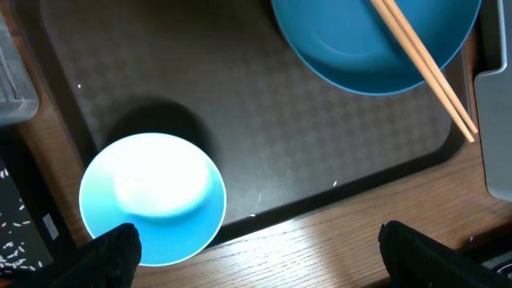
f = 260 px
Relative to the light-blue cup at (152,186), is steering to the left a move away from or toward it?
Toward.
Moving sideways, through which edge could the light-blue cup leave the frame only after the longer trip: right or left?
Right.
